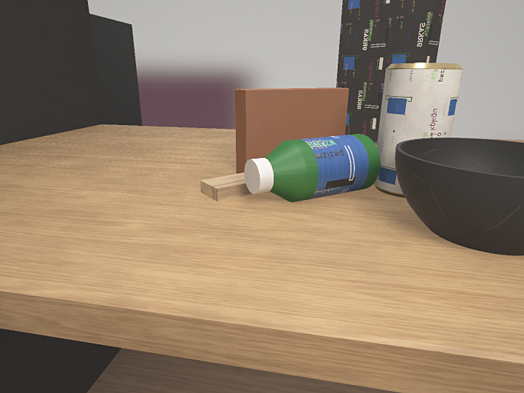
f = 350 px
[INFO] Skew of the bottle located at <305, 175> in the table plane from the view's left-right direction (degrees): 29
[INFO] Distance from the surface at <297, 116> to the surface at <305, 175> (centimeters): 14
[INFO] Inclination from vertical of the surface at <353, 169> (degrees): 4
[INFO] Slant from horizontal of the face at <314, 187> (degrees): 71
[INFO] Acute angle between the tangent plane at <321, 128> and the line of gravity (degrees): 0
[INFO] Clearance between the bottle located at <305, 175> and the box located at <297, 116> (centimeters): 6
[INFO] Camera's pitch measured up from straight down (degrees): 71
